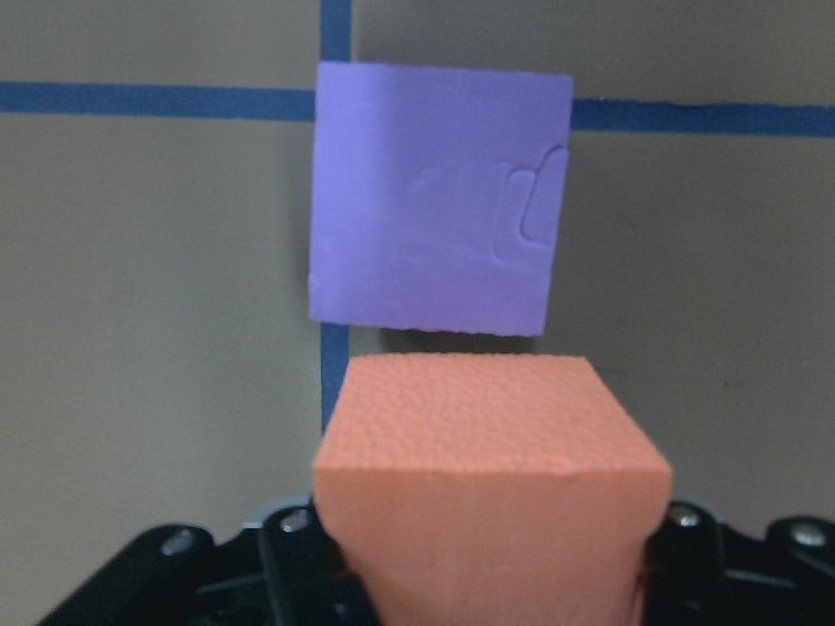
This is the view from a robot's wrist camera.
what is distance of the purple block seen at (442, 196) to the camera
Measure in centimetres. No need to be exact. 14 cm
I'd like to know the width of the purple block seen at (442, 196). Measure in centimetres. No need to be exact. 6 cm
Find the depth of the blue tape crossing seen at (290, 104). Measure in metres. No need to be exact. 0.20 m
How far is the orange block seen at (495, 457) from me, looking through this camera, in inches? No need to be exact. 4 in
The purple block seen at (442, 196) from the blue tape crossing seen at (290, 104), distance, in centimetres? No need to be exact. 8 cm
